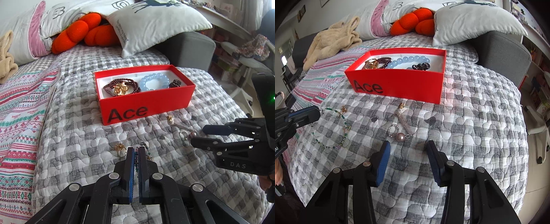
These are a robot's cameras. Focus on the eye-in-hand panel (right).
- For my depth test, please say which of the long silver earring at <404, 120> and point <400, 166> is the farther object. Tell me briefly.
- The long silver earring at <404, 120> is further away.
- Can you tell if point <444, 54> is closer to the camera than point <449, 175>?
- No
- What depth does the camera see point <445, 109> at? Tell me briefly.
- The depth is 6.1 inches.
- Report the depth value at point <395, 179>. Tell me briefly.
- About 4.1 inches from the camera.
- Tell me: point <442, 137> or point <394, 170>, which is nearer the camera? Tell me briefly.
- Point <394, 170>, I think.
